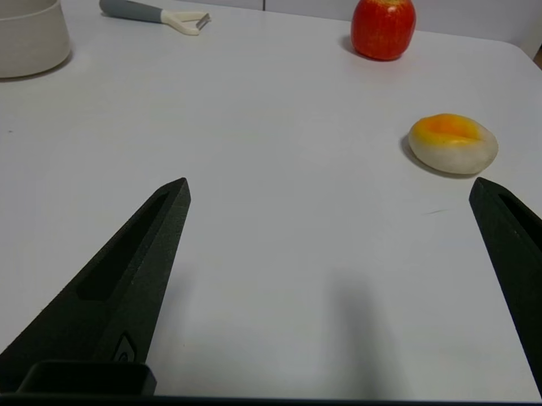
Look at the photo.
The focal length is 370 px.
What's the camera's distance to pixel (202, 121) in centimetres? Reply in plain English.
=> 35.9 centimeters, roughly.
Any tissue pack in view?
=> no
